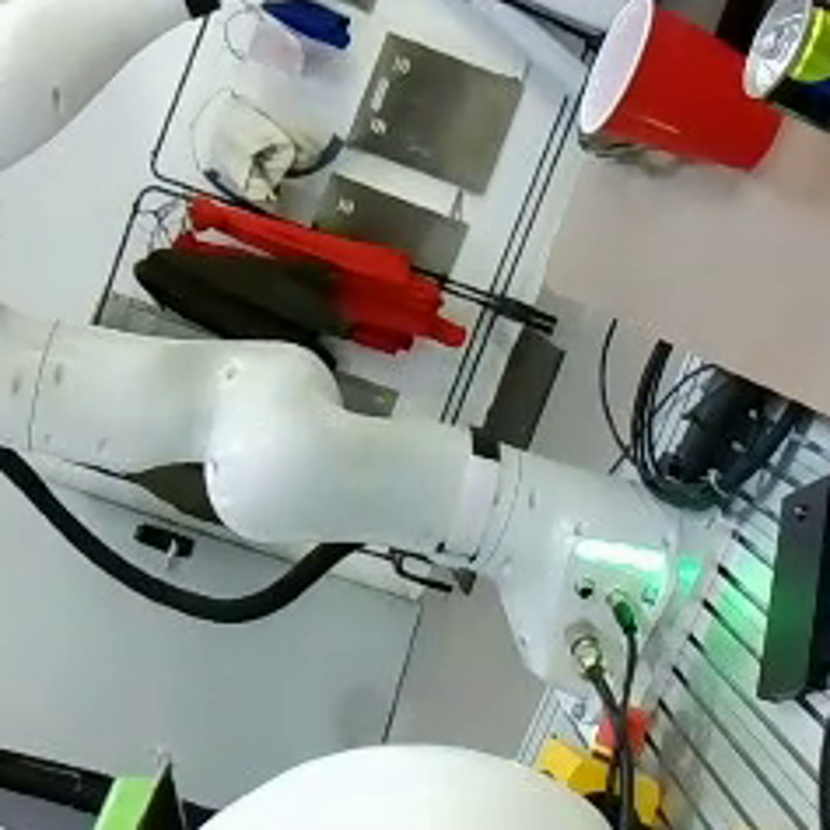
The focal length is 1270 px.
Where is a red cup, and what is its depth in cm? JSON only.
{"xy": [670, 78], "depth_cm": 75.4}
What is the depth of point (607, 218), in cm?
108.6
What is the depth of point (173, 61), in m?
4.499
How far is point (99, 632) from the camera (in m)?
4.774
